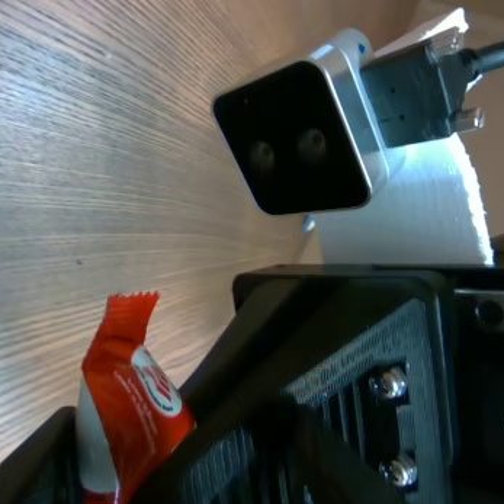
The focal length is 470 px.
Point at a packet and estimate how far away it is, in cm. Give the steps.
Pixel: (135, 421)
Endpoints: (135, 295), (135, 491)
Size in pixels = 491 - 295 = 196 px
Actual size: about 3.5 cm
Depth = focal length * actual size / size in pixels = 470 * 3.5 / 196 = 8.4 cm
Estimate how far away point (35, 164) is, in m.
0.196
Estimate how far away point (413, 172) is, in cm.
12.3
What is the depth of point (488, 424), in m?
0.107
